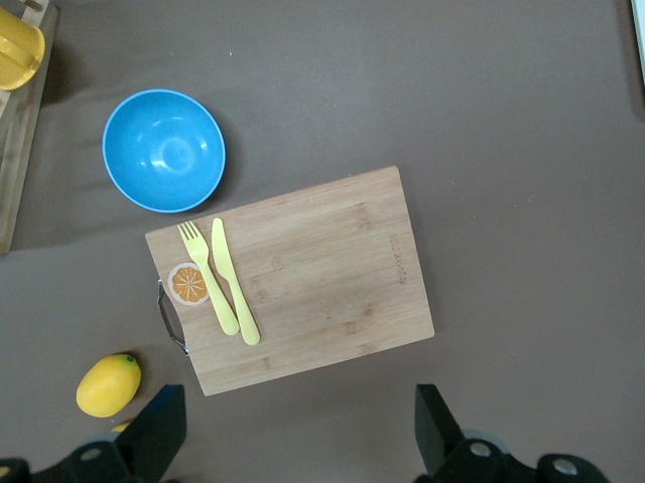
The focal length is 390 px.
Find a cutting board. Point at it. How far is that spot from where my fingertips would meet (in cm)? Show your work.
Where the fingertips would meet: pixel (301, 393), depth ≈ 16.4 cm
Cutting board: pixel (303, 283), depth ≈ 50.8 cm
Forward = object depth − fingertip depth = 50.8 − 16.4 = 34.4 cm
Right of the fingertips ≈ -1.8 cm
Down from the fingertips ≈ -1.4 cm
Straight-line distance = √(forward² + right² + down²) = √(34.4² + (-1.8)² + (-1.4)²) = 34.5 cm
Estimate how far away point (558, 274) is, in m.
0.535
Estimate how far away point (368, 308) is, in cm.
51.9
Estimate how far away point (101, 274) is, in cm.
50.7
